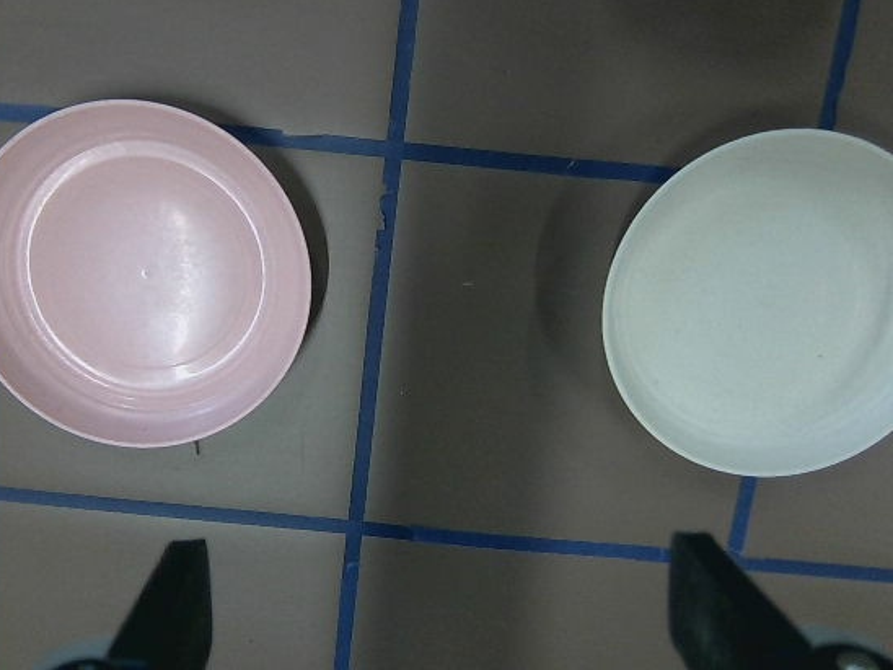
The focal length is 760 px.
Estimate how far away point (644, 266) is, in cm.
43.4
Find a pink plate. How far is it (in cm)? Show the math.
Pixel: (132, 271)
Endpoints: (133, 101), (133, 447)
Apparent size = 447 - 101 = 346 px
True size ~ 20.3 cm
Depth = focal length * true size / apparent size = 760 * 20.3 / 346 = 44.6 cm
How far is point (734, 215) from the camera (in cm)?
43.2
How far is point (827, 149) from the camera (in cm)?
40.6
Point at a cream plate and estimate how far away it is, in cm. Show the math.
Pixel: (753, 325)
Endpoints: (747, 137), (747, 475)
Apparent size = 475 - 137 = 338 px
True size ~ 19.8 cm
Depth = focal length * true size / apparent size = 760 * 19.8 / 338 = 44.5 cm
